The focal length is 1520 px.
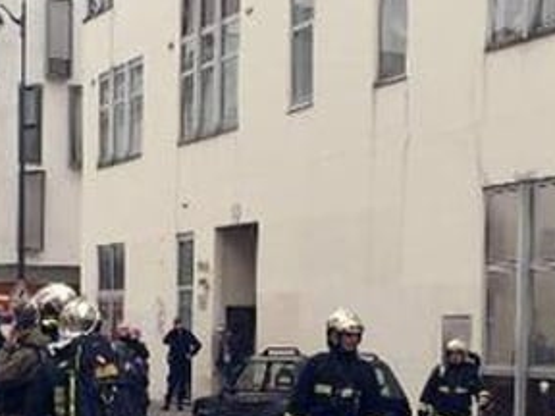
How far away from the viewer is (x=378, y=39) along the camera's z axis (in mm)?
24661

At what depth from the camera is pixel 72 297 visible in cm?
874

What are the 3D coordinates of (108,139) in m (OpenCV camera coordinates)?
(-4.06, -1.65, 36.61)

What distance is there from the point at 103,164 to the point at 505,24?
1695 centimetres

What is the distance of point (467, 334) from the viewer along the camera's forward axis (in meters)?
21.7

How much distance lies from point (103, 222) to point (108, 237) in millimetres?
518

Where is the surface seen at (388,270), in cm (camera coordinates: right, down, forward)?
(173, 98, 2376)

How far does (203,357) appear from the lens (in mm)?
30319

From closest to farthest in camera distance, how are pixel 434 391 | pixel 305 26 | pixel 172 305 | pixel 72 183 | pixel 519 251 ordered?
pixel 434 391 → pixel 519 251 → pixel 305 26 → pixel 172 305 → pixel 72 183

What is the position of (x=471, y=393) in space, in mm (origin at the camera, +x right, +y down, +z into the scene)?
(2054, 1972, 16129)

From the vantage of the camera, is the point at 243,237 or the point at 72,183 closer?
the point at 243,237

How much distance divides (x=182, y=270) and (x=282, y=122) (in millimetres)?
5616

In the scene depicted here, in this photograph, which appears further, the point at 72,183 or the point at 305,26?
the point at 72,183

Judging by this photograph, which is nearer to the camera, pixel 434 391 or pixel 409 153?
pixel 434 391

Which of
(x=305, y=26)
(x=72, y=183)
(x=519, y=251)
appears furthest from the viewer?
(x=72, y=183)

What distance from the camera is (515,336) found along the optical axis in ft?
68.4

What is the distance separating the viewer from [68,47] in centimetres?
5007

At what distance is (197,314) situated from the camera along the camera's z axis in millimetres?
30842

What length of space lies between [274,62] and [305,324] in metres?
4.96

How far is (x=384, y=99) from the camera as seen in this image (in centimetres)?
2417

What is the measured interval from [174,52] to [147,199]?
3409 millimetres

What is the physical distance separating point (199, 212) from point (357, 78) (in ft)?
22.9

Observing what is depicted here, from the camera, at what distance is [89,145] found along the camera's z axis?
123 feet
